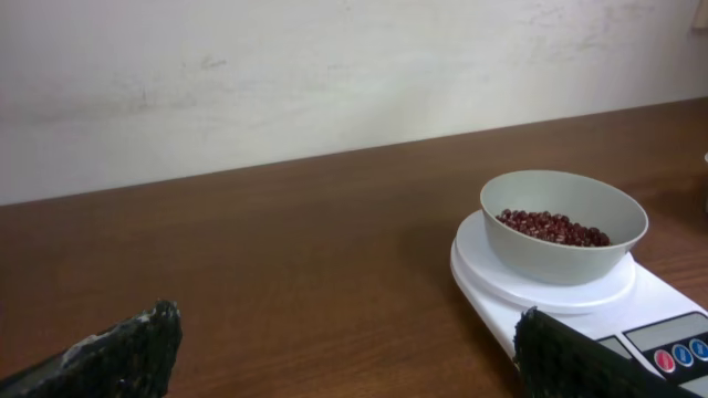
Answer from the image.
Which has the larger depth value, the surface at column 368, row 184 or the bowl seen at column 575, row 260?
the surface at column 368, row 184
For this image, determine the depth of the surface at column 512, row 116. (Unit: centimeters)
68.4 cm
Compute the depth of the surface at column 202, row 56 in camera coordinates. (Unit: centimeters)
52.8 cm
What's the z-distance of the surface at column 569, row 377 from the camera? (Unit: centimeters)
7.7 cm
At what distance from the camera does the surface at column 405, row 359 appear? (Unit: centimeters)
27.6 cm
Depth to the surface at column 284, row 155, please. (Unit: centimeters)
62.4 cm
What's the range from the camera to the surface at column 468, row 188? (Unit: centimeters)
49.7 cm
